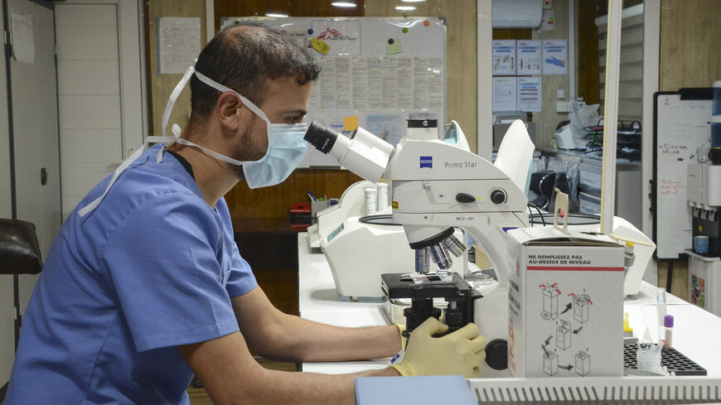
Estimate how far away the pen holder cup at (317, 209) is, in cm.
401.6
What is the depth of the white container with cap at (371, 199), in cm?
310.4
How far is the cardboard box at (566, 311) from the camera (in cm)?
107.6
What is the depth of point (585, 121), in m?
4.52
